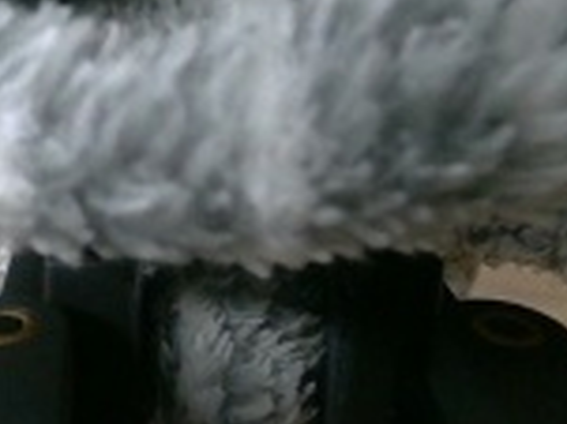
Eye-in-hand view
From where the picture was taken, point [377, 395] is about 3 in away.
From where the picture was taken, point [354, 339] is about 3 in away.
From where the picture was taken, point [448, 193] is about 2 in away.
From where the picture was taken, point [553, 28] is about 2 in away.
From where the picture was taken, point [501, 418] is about 3 in away.
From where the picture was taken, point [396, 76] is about 2 in away.
